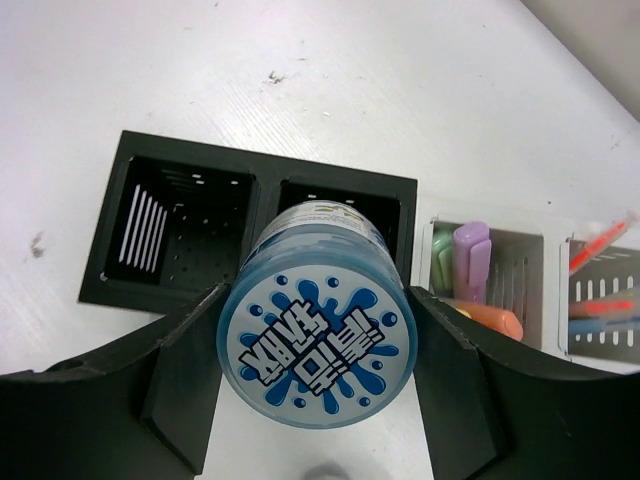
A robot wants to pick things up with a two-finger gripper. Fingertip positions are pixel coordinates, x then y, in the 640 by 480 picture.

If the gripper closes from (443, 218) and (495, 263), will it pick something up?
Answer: No

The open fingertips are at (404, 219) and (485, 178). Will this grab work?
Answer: No

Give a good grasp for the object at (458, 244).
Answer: [[437, 245], [500, 236]]

